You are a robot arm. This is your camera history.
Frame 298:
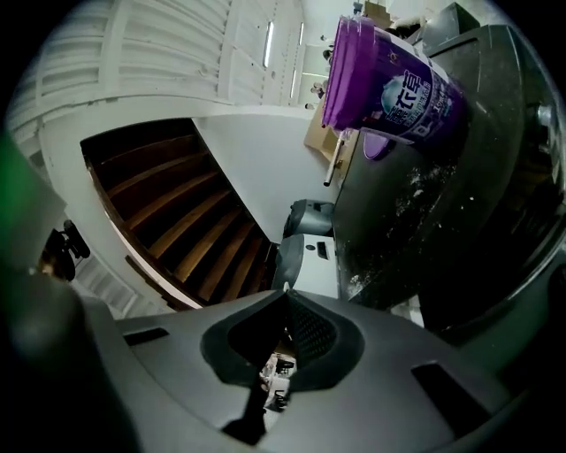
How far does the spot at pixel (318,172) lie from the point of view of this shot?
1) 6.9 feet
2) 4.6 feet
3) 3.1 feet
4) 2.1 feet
2) 4.6 feet
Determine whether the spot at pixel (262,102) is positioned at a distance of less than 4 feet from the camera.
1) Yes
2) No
2) No
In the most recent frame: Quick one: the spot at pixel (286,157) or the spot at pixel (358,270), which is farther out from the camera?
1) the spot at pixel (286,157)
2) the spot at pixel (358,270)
1) the spot at pixel (286,157)
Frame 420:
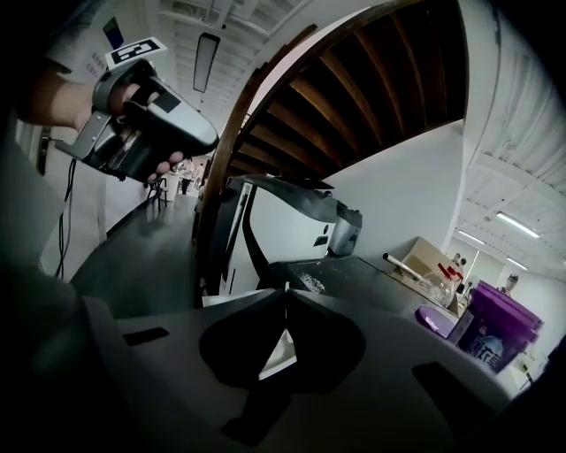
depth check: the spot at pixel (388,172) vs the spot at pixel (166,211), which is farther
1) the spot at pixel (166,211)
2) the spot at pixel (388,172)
1) the spot at pixel (166,211)
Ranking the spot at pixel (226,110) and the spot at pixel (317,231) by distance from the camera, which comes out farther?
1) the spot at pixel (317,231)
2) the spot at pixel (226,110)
2) the spot at pixel (226,110)
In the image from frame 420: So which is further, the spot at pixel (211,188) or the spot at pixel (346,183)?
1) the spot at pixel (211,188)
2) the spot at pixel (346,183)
2) the spot at pixel (346,183)
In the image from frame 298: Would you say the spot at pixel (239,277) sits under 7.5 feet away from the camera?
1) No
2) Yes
2) Yes
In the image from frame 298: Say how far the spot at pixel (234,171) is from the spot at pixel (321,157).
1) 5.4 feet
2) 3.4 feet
2) 3.4 feet
